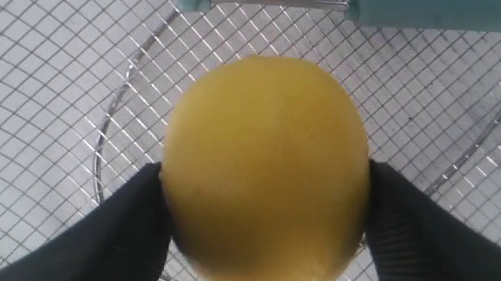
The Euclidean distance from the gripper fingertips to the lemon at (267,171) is 2.8 cm.
